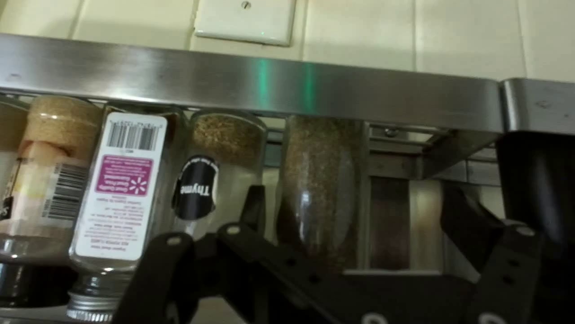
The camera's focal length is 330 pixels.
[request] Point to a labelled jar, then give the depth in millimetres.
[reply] (121, 188), 157mm
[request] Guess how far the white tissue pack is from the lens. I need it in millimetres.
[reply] Not visible.
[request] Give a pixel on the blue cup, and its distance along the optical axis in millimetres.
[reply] No blue cup in view.
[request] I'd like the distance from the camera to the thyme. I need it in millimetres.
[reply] ~161mm.
